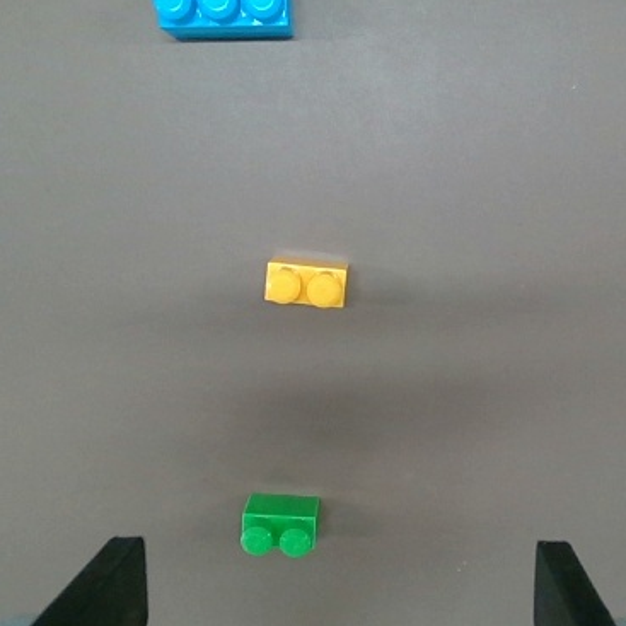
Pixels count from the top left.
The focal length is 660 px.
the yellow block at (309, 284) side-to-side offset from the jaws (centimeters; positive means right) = -5.0
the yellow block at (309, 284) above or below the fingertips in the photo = above
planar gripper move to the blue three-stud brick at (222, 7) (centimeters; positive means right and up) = -10.6, +24.7
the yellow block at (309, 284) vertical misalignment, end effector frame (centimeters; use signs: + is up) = +4.8
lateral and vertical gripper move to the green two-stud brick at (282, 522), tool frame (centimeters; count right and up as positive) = -7.8, -15.7
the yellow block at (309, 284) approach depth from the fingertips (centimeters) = 35.9
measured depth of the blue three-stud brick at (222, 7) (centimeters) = 46.8
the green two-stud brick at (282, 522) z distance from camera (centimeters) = 56.2
